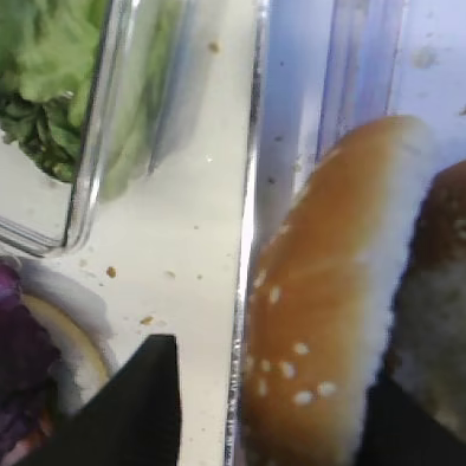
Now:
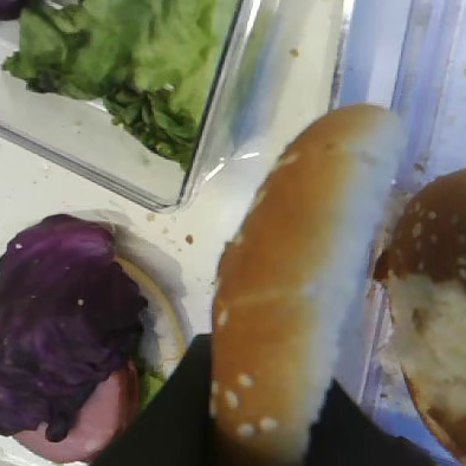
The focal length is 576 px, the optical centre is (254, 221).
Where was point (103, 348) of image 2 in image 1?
[4, 413]
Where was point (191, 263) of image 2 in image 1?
[115, 299]
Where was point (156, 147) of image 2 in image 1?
[54, 169]
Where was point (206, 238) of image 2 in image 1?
[130, 270]
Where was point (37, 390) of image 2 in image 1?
out of view
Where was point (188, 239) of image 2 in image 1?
[110, 272]
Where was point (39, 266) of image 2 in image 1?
out of view
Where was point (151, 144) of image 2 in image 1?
[48, 166]
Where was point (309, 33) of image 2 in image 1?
[229, 24]
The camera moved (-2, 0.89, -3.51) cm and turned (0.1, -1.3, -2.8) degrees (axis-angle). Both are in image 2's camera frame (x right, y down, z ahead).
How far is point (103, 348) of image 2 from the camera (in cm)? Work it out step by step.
In image 1: (4, 413)
Lens distortion: small
With the camera's turn undone = (4, 413) rotated by (-0.1, 1.3, 2.8) degrees = (10, 400)
Shift in x = 10 - 103 = -93 px
Pixels from centre = 10 - 254 = -244 px
Depth = (focal length * move right - pixels from centre * move ahead) / shift = (576 * (-2) - (-244) * (-3.51)) / (-93) = (-1152 - 856.44) / (-93) = -2008.44 / (-93) = 21.6 cm
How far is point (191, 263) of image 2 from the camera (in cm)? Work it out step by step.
In image 1: (115, 299)
Lens distortion: small
With the camera's turn undone = (115, 299) rotated by (-0.1, 1.3, 2.8) degrees = (125, 293)
Shift in x = 125 - 191 = -66 px
Pixels from centre = 125 - 254 = -129 px
Depth = (focal length * move right - pixels from centre * move ahead) / shift = (576 * (-2) - (-129) * (-3.51)) / (-66) = (-1152 - 452.79) / (-66) = -1604.79 / (-66) = 24.3 cm
